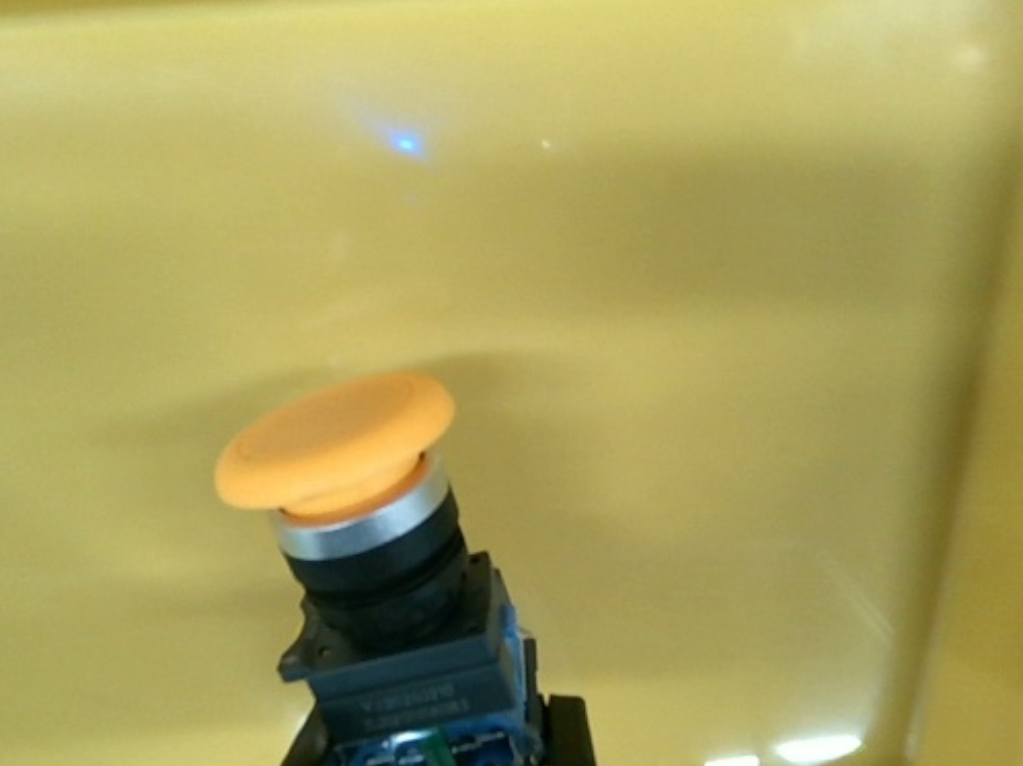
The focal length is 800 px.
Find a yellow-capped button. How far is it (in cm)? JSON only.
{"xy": [335, 450], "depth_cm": 11.9}
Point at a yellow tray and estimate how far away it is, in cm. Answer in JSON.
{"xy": [771, 255], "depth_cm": 15.9}
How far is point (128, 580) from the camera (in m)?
0.176
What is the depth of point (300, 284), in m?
0.154
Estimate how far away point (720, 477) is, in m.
0.179
